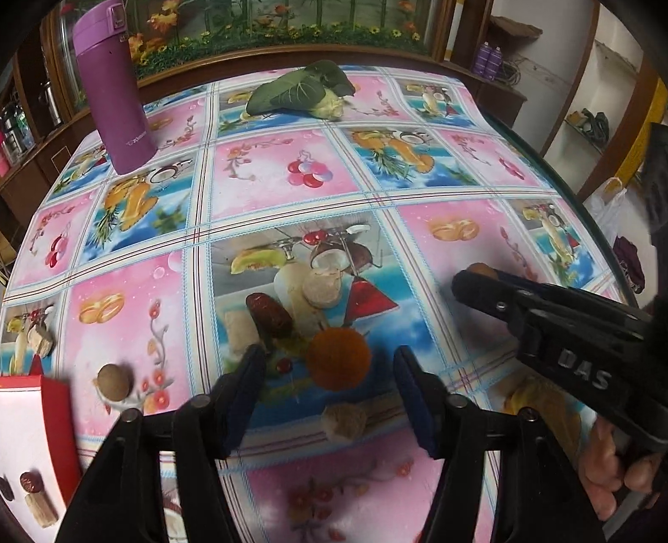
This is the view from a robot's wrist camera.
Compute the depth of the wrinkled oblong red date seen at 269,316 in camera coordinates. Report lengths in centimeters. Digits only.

14.5

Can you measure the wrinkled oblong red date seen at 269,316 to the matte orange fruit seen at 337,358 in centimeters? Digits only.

5.2

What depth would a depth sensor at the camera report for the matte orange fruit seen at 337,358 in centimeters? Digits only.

11.3

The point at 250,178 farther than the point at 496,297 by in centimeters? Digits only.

10.7

